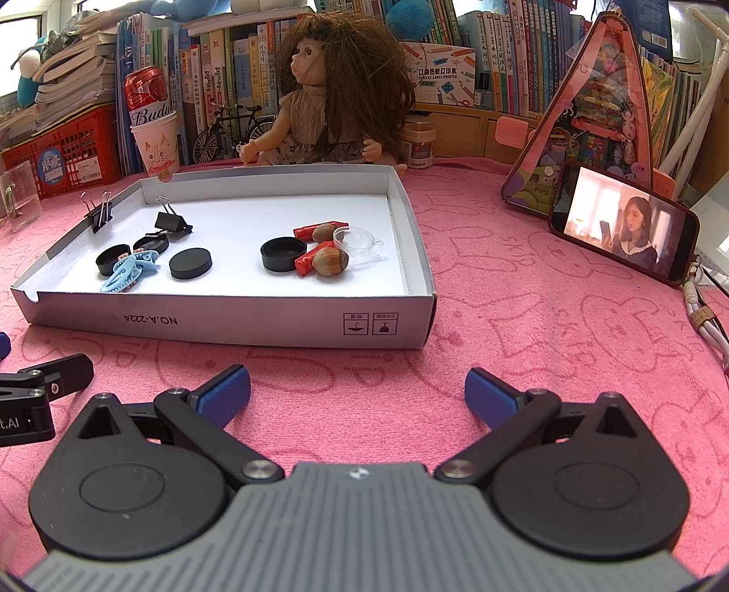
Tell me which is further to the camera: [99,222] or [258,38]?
[258,38]

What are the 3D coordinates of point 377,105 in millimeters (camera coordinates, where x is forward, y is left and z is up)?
(352, -20, 213)

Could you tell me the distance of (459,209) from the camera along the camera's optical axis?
336 mm

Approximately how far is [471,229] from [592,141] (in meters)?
0.176

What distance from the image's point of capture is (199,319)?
162mm

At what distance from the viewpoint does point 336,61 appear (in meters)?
0.323

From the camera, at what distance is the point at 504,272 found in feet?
0.790

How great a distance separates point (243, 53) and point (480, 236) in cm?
47.2

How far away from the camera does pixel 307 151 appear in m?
0.419

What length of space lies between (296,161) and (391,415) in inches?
14.93

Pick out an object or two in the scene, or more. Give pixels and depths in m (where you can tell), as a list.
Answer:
- black disc [192, 263]: 0.226 m
- clear half shell [356, 241]
- white cardboard box lid [228, 323]: 0.163 m
- black binder clip [172, 221]: 0.262 m
- phone [624, 225]: 0.254 m
- doll [333, 91]: 0.349 m

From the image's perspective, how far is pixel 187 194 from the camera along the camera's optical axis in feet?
1.131

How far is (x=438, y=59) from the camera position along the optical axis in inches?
16.06

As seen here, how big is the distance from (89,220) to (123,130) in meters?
0.328

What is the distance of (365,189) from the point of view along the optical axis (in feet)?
1.142

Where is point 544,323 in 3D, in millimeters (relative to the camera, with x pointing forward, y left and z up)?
(195, -118, -21)

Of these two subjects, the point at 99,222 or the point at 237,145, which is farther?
the point at 237,145
